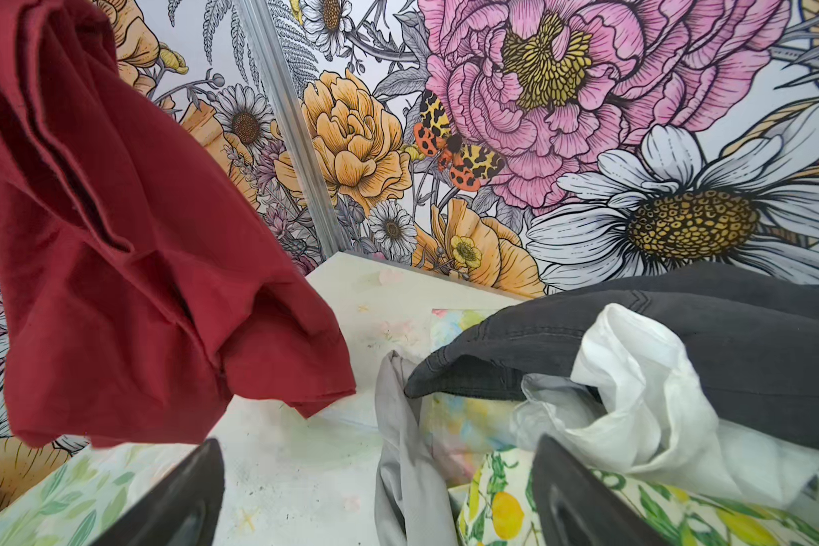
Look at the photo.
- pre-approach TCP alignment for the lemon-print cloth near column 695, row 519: Right by 5.8 inches / down by 3.1 inches
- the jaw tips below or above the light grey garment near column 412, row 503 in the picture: Above
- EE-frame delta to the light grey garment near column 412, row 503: Right by 1.2 inches / down by 8.1 inches / forward by 4.1 inches
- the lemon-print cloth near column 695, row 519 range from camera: 6.0 inches
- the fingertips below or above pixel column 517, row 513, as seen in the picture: Above
